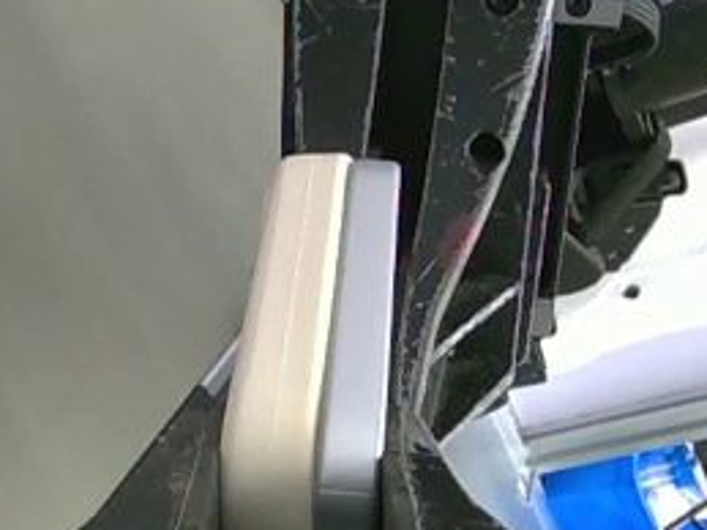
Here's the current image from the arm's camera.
What's the distance to the spot at (517, 353) from the camera position (centimeters)? Format: JSON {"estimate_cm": 26.5}
Please tell me the depth of the spot at (495, 501) as seen from the camera. In centimeters, please. Format: JSON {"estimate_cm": 82.6}
distance camera the spot at (440, 528)
In centimeters, please. Format: JSON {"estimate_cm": 9.9}
In the actual world, the spot at (495, 501) is how far from the spot at (353, 457) (centimeters)? Format: JSON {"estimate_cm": 73.0}
between the spot at (498, 397) and the spot at (353, 457) which is further from camera
Format: JSON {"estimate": "spot at (498, 397)"}
How far does the spot at (648, 118) lie from the point of view of this shot (centimeters)? Format: JSON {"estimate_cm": 34.6}
How much distance separates the camera from the spot at (596, 383) (centimeters)? Format: JSON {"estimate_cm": 90.7}
